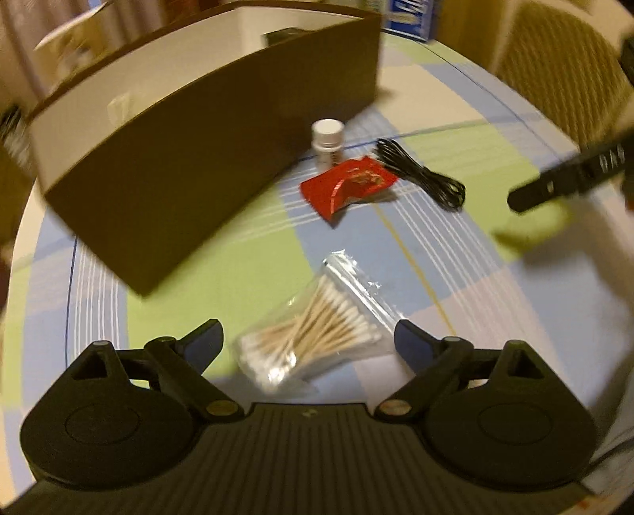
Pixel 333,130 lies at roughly 23.0 cm from the camera.
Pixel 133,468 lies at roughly 3.6 cm from the camera.
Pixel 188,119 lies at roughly 15.3 cm from the camera.
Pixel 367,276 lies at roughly 20.4 cm from the camera.
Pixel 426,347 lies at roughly 10.5 cm from the camera.
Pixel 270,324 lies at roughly 17.4 cm from the camera.
